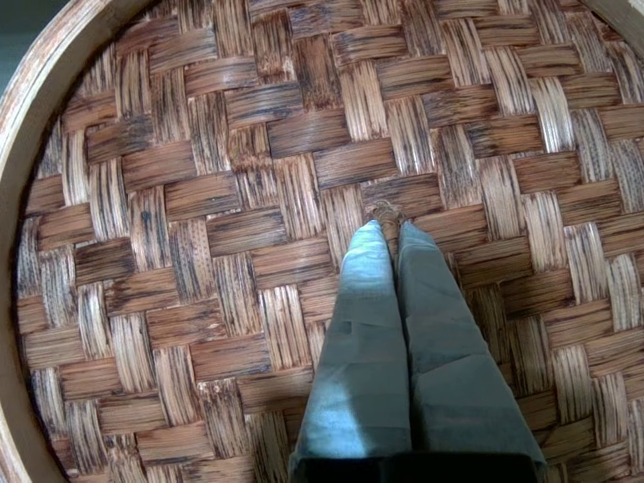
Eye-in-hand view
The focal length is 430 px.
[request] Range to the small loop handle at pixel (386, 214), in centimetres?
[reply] About 16.6 cm.
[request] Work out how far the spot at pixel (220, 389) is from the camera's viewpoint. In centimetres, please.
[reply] It's about 16.9 cm away.
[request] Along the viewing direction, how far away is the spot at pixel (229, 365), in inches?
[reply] It's 6.6 in away.
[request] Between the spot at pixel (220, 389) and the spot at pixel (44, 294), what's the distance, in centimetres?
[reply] About 7.8 cm apart.
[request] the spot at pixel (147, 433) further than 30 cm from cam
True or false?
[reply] false
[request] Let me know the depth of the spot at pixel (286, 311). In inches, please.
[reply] Its depth is about 6.6 in.
